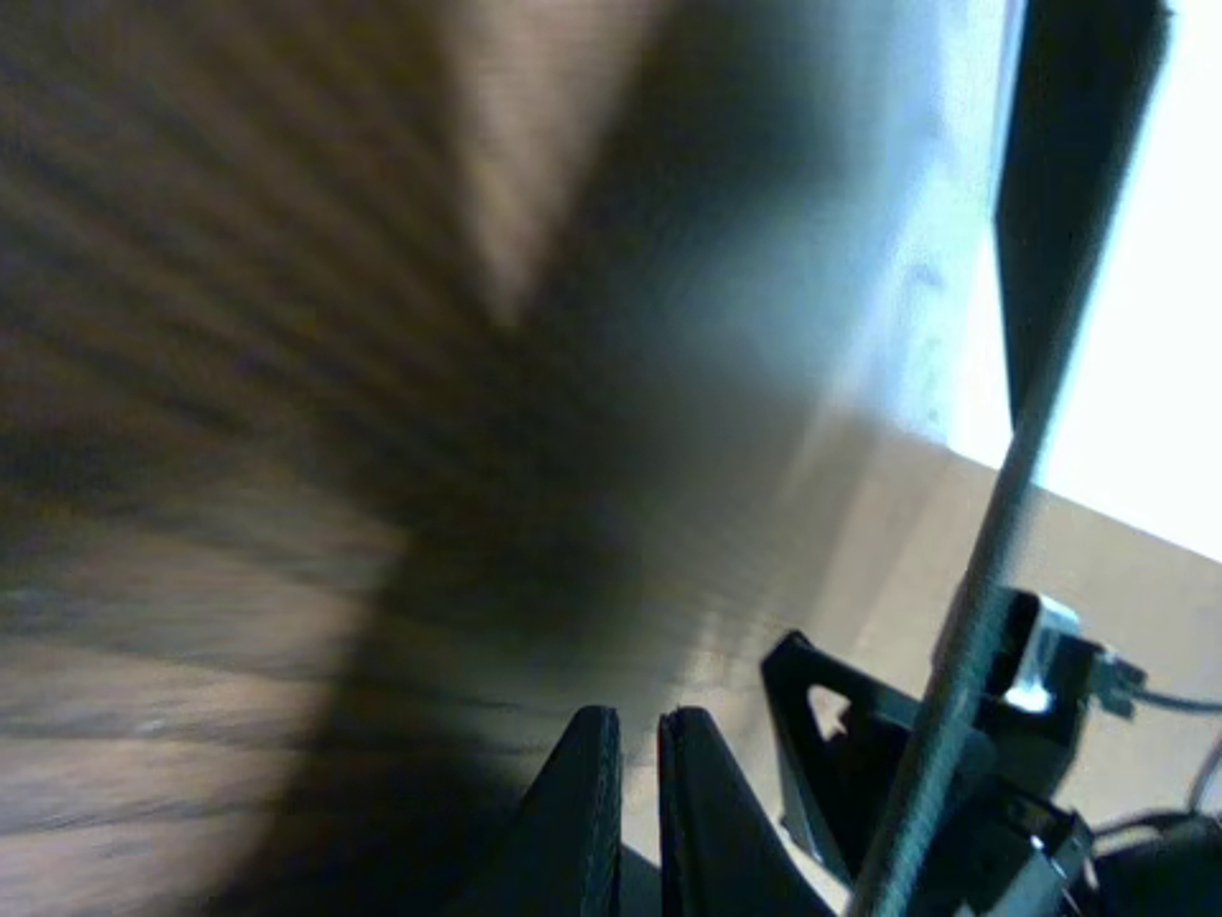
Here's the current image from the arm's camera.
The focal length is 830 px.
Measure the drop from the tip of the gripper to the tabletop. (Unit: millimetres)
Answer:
46 mm.
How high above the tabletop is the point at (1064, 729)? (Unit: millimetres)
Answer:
124 mm.
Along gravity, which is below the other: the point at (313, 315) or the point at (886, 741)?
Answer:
The point at (313, 315).
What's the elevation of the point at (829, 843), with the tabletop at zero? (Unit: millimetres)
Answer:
69 mm.
